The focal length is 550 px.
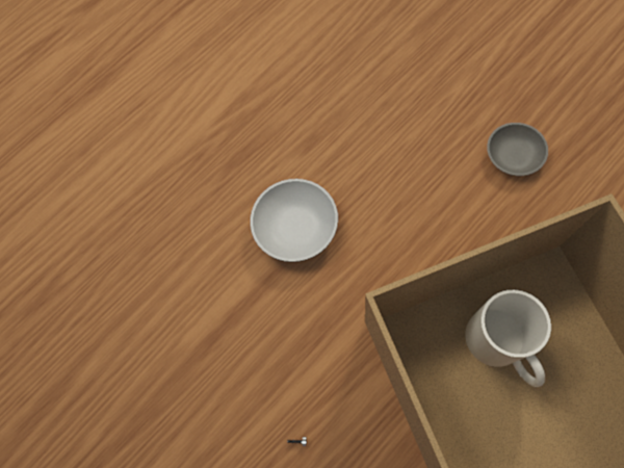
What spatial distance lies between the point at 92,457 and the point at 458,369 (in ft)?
1.65

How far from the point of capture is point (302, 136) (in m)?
0.87

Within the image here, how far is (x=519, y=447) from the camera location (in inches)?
27.42

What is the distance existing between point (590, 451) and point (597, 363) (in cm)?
11.1

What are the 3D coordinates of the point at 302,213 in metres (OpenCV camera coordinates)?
(-0.015, -0.030, 0.825)

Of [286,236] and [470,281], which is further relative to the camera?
[286,236]

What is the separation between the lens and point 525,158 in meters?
0.82

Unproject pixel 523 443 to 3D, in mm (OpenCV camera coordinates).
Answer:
(267, 265, 698)

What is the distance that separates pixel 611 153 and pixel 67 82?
2.900 ft

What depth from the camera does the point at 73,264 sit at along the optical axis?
83.4 centimetres

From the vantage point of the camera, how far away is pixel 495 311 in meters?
0.75

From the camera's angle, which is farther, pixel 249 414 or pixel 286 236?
pixel 286 236

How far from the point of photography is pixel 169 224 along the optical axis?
0.84m

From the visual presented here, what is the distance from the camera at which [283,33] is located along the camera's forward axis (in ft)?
3.09

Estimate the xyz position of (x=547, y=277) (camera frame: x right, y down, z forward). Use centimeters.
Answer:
(32.6, 6.0, 76.4)

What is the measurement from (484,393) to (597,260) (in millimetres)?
222

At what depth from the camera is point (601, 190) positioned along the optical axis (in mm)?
802

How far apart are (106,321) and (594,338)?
0.68 metres

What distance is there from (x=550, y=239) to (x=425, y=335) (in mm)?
204

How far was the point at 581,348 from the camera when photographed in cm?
72.9
